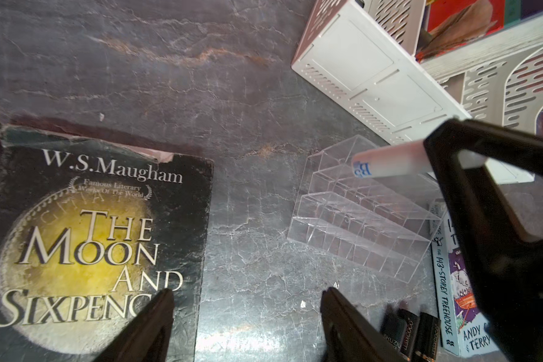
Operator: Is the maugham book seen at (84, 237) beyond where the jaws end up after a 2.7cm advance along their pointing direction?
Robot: yes
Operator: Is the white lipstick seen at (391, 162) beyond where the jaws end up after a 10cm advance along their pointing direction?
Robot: no
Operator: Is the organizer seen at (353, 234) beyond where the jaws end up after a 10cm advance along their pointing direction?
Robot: yes
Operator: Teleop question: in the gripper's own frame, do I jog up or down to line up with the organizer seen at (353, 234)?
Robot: The gripper should go down.
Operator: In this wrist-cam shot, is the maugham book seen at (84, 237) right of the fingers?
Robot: no
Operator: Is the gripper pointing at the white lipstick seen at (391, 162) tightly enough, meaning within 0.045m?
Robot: no
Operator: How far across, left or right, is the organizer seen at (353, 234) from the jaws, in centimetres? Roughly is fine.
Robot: Should be 13cm right.
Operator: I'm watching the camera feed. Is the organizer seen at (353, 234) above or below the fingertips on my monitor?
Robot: The organizer seen at (353, 234) appears above the fingertips in the picture.
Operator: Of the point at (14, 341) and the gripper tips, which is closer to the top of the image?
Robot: The gripper tips are nearer the top of the image than the point at (14, 341).
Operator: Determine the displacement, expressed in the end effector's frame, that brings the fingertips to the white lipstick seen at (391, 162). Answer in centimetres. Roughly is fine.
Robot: You'd move 9cm right, 4cm up and 6cm forward.
